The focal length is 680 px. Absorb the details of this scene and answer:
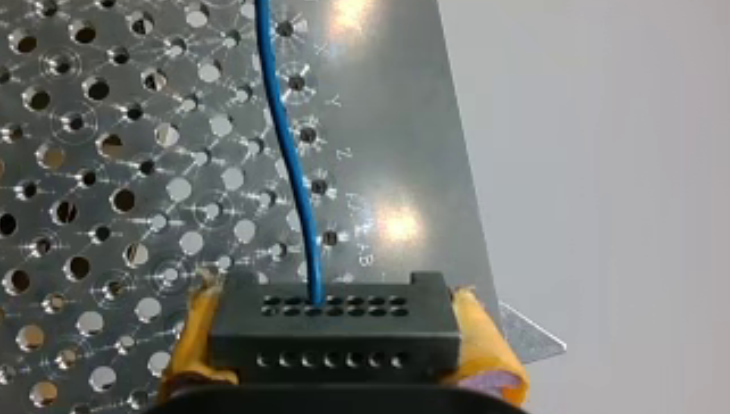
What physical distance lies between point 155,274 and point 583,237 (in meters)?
0.18

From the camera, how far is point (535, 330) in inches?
11.68

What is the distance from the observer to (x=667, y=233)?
12.33 inches

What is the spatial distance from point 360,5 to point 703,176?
0.573 ft

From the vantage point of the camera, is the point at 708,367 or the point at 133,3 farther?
the point at 708,367

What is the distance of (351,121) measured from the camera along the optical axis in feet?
0.85

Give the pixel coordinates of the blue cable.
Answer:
[287,144]

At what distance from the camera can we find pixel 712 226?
31.9 cm

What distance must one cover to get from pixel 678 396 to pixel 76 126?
0.28 meters

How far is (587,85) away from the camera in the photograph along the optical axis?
0.30 meters

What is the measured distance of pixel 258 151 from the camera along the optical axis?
9.93 inches

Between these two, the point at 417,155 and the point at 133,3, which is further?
the point at 417,155

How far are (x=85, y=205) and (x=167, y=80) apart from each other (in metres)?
0.05

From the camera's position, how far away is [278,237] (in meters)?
0.25

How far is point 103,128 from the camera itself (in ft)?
0.77

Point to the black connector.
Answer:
[335, 358]

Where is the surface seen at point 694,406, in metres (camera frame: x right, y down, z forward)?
(0.148, 0.090, 0.317)

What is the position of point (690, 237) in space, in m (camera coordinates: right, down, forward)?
(0.145, 0.014, 0.316)
